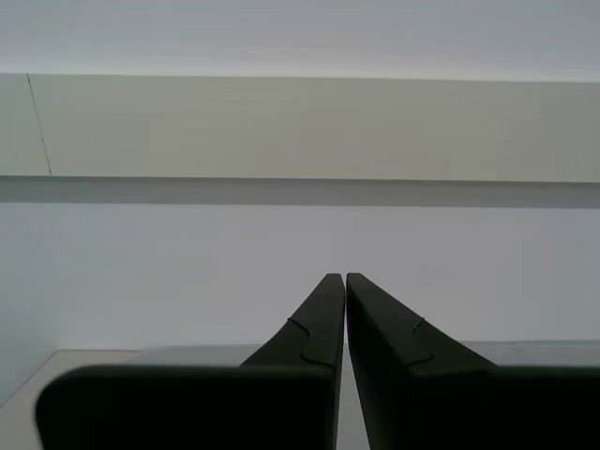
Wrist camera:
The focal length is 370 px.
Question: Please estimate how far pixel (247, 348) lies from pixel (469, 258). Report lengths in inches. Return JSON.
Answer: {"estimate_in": 13.9}

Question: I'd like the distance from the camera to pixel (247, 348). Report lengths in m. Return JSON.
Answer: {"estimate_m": 0.563}

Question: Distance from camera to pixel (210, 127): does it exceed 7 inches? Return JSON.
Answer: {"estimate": true}

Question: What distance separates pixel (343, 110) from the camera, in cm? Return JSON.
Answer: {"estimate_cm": 41.4}

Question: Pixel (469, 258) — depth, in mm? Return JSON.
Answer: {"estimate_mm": 526}

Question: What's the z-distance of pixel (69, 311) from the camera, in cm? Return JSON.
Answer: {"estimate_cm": 54.5}

